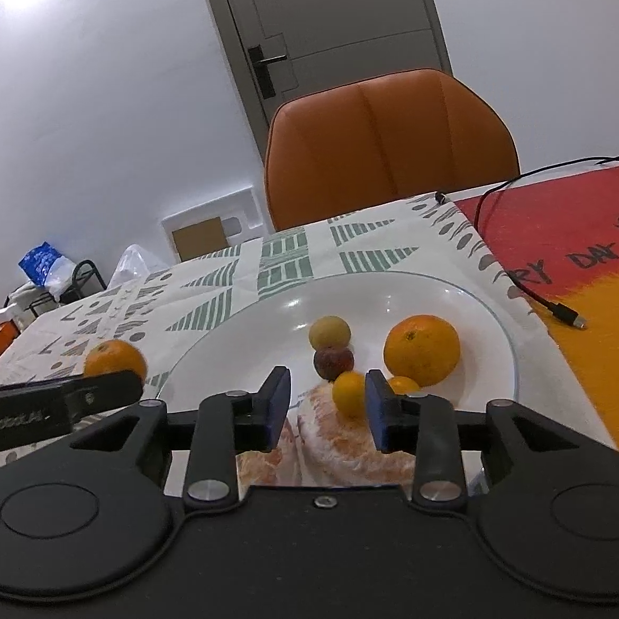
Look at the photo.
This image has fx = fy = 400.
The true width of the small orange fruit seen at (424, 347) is 4.1 cm.
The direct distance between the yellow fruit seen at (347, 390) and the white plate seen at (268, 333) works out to 10.2 cm.
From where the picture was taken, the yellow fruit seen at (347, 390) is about 19.2 cm away.
